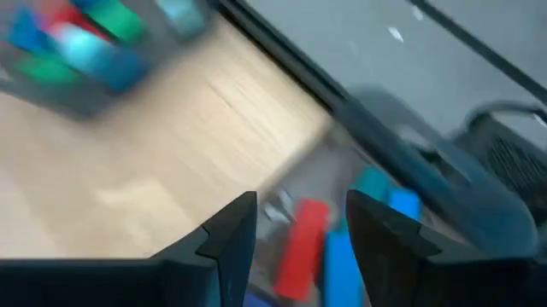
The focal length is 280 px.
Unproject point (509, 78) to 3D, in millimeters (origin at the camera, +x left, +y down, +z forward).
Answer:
(-235, -77, 274)

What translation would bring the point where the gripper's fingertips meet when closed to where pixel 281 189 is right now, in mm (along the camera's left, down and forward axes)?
(4, 12, 132)

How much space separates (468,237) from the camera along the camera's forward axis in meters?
0.223

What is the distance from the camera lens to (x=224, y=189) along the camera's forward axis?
240 millimetres

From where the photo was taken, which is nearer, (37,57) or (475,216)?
(475,216)

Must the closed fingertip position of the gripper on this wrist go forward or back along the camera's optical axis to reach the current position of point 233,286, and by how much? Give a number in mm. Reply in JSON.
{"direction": "back", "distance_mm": 36}

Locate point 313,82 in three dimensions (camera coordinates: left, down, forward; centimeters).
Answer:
(-3.5, -6.6, 25.2)

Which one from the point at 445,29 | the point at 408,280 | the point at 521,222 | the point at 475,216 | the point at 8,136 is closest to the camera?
the point at 408,280

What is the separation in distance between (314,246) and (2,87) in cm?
31.6

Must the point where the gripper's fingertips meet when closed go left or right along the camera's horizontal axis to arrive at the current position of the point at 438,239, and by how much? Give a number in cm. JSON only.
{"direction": "right", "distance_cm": 3.0}

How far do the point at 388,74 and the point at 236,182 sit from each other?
17.4cm

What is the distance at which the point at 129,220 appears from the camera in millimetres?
232

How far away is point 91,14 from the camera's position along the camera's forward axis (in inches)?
9.91

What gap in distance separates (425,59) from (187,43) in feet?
0.782

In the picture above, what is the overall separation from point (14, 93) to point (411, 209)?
1.215 feet

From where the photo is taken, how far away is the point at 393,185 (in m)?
0.240

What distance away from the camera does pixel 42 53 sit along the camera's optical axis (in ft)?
0.801

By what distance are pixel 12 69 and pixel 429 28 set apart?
0.406 metres

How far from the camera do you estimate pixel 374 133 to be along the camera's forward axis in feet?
0.736

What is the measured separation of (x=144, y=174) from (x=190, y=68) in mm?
111

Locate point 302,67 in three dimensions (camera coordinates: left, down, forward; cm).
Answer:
(-2.6, -8.0, 25.4)

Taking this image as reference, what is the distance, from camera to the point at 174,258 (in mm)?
57

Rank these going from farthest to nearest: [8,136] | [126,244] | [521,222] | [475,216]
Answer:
[8,136]
[126,244]
[475,216]
[521,222]

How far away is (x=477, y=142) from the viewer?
9.98 inches

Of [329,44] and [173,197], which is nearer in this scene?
[173,197]

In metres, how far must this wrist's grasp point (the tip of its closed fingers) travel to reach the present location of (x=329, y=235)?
0.120
